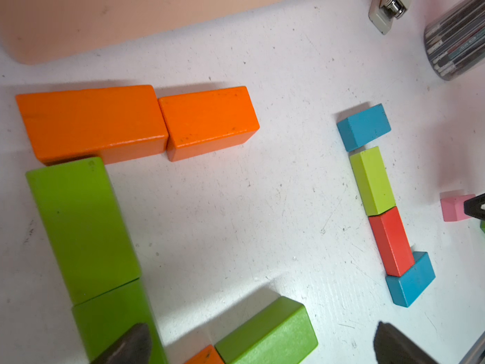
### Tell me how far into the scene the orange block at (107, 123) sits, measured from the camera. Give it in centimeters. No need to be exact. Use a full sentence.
From the viewpoint of this photo, the orange block at (107, 123) is 12 cm away.

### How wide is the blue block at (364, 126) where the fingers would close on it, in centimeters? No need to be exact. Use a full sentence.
The real width of the blue block at (364, 126) is roughly 3 cm.

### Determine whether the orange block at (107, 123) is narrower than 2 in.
Yes

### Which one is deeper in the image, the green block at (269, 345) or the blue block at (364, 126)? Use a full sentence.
Between the blue block at (364, 126) and the green block at (269, 345), the one lying at greater depth is the blue block.

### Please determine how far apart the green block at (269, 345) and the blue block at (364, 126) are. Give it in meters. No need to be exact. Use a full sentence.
The real-world distance between the green block at (269, 345) and the blue block at (364, 126) is approximately 0.20 m.

